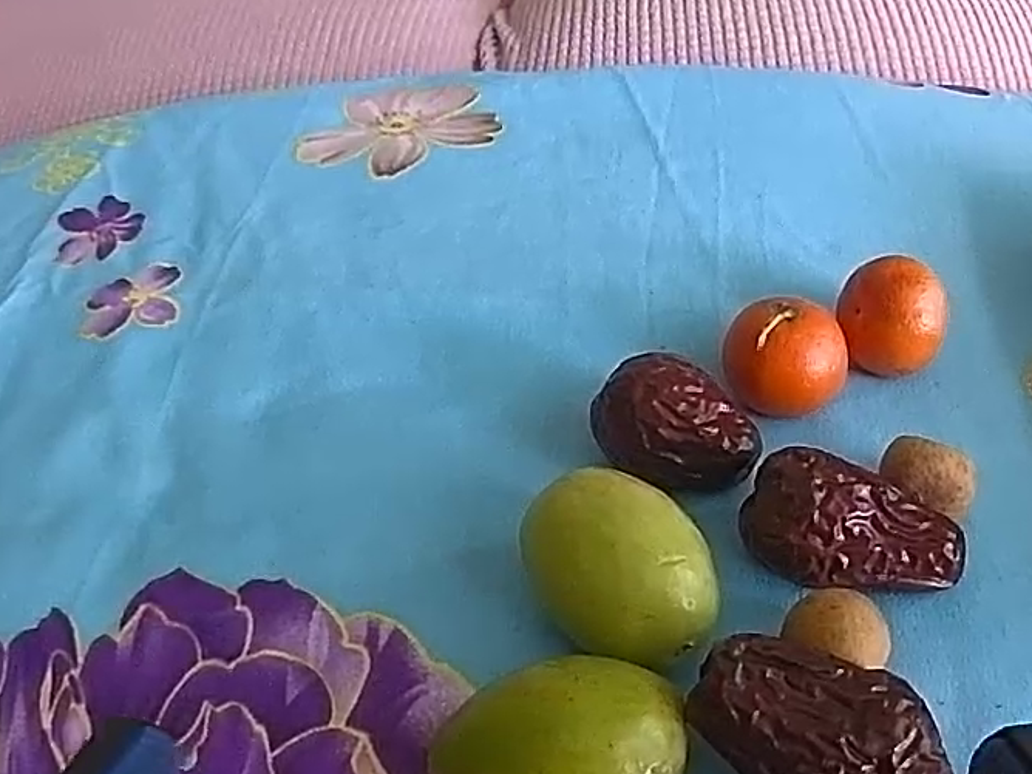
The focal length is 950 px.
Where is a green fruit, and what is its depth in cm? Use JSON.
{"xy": [569, 748], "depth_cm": 17.3}
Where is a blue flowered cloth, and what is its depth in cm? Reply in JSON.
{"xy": [183, 420], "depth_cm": 28.0}
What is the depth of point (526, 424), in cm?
27.0
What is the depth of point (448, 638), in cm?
22.2
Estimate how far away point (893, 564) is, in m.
0.213
